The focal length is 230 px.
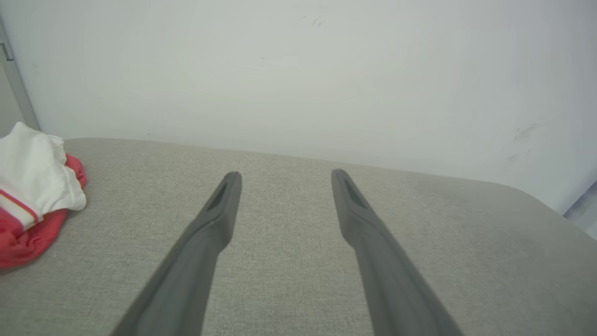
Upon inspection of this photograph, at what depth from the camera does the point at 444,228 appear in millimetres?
343

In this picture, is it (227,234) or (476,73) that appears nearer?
(227,234)

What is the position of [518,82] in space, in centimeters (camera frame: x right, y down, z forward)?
(62.0, -22.0, 60.7)

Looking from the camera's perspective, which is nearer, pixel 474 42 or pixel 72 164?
pixel 72 164

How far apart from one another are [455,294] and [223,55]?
580 millimetres

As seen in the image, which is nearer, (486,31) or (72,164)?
(72,164)

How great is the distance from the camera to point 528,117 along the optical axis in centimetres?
66.7

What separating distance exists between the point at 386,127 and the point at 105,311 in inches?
25.55

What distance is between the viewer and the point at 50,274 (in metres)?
0.192

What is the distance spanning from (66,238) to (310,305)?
0.257 metres

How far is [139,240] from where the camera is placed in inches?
9.33

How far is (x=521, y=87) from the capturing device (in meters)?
0.616

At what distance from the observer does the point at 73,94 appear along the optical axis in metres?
0.522

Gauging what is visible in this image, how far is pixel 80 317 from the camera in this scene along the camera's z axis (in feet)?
0.563

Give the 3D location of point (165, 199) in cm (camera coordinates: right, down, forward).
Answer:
(-17.0, 4.9, 29.3)

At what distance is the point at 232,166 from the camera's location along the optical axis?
1.286 ft

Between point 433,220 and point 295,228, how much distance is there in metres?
0.228
